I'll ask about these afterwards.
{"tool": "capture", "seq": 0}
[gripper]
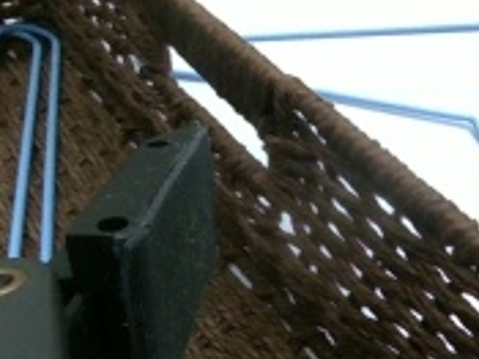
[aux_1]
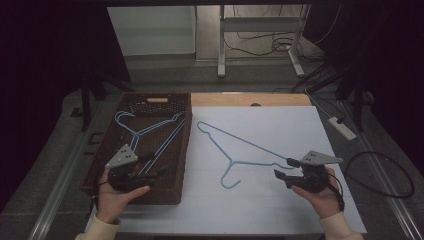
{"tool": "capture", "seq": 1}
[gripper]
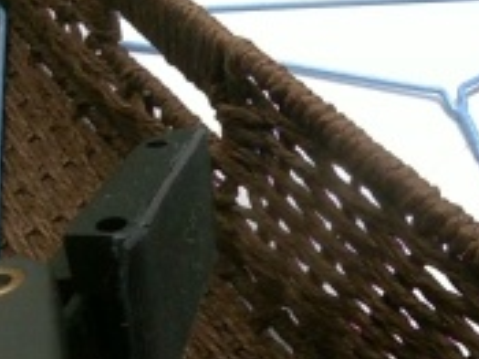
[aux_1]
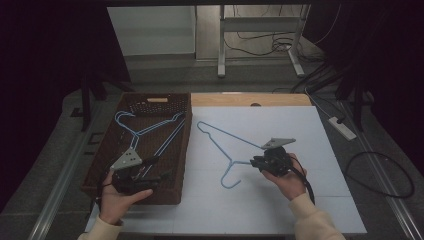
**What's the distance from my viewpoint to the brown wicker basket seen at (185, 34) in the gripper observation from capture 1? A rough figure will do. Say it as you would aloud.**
twenty centimetres

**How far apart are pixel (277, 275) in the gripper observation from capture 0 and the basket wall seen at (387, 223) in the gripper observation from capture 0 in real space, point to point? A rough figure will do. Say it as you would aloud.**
eight centimetres

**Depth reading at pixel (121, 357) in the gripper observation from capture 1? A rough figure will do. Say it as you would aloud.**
eight centimetres

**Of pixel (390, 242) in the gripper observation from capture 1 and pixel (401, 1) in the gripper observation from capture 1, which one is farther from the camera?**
pixel (401, 1) in the gripper observation from capture 1

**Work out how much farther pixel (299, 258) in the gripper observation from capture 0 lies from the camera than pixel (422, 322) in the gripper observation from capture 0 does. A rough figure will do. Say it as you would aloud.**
five centimetres

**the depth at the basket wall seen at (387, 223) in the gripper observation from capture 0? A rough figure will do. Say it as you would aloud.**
seventeen centimetres

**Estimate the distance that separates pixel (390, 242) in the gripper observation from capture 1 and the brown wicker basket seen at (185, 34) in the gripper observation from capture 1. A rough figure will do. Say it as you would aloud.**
ten centimetres

